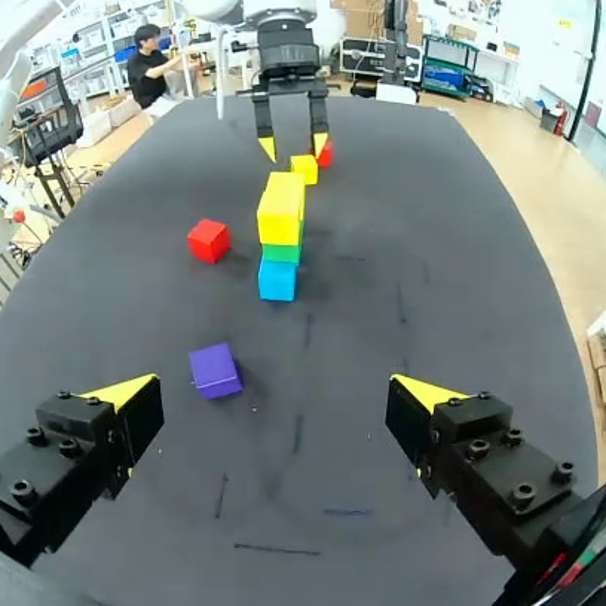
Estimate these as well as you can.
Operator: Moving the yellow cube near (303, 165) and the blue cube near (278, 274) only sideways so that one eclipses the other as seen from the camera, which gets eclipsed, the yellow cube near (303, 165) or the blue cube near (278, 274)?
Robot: The yellow cube
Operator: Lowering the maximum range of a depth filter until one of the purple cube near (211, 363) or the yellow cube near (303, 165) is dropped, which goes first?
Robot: The yellow cube
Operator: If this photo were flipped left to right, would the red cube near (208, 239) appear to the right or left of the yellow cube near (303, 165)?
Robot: Right
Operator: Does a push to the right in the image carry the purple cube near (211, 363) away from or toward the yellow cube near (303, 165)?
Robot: Toward
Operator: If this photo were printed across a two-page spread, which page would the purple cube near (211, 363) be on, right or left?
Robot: Left
